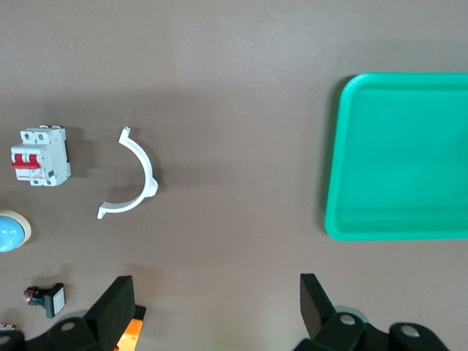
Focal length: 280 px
Q1. in gripper frame, up/down to the breaker seen at (41, 164)?
1) 52 mm up
2) 52 mm down
A1. 1)

Q2. whats the distance gripper tips -> the green tray seen at (398, 179)
1) 415 mm
2) 825 mm
A2. 1)

Q3. What is the depth gap between the gripper fingertips and the breaker seen at (41, 164), along the approach direction only?
1) 325 mm
2) 208 mm
A3. 2)

Q4. How far do I need to slide sideways to line up with the breaker seen at (41, 164)?
1) 239 mm to the left
2) 239 mm to the right
A4. 1)

